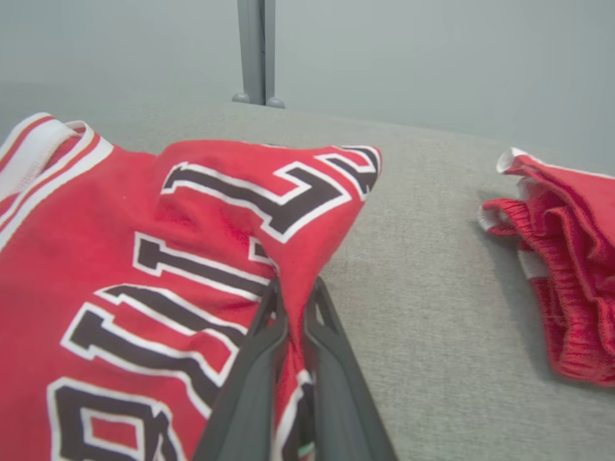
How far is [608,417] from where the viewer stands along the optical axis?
5.61 inches

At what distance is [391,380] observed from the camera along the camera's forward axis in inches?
5.58

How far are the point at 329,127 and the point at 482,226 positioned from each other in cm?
17.1

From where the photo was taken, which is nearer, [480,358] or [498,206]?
[480,358]

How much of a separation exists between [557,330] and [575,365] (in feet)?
0.089

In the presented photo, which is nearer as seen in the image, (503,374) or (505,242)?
(503,374)

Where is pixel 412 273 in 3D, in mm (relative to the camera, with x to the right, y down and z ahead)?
(61, 25, 188)

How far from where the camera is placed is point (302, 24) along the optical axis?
0.570 meters

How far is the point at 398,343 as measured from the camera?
6.10 inches

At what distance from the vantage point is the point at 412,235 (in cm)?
21.1

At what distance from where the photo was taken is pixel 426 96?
611 mm

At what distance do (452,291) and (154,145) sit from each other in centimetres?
24.3

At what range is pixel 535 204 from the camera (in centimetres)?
18.7

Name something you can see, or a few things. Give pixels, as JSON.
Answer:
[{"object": "jersey", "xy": [104, 256]}]

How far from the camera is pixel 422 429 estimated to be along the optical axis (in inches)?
5.11

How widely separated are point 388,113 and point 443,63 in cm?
12.0

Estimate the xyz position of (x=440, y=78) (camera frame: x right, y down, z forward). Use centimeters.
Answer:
(23.3, -26.9, 58.7)
